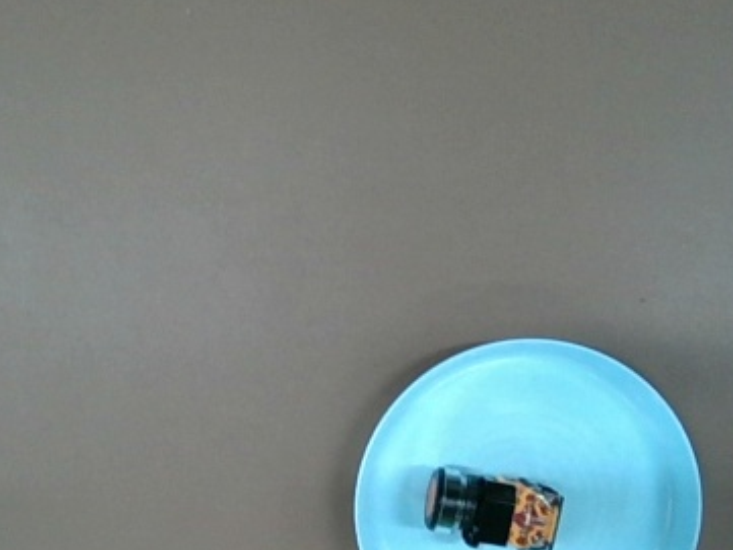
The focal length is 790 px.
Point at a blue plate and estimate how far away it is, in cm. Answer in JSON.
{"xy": [555, 413], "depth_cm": 42.9}
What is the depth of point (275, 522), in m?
0.45
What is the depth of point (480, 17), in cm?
41.8
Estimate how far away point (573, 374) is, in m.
0.42
